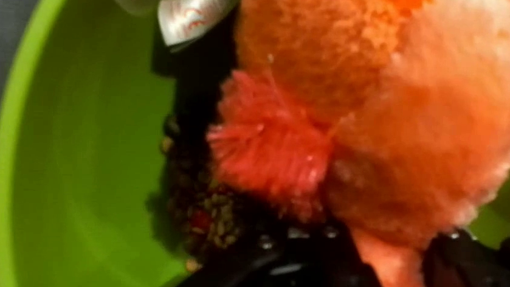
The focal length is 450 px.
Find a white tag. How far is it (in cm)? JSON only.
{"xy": [194, 16], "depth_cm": 13.8}
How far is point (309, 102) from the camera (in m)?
0.119
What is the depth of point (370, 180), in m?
0.118
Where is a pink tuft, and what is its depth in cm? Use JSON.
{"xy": [275, 145], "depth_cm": 12.0}
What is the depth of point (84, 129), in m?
0.129
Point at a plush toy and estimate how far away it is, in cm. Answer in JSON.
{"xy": [432, 114], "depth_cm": 11.0}
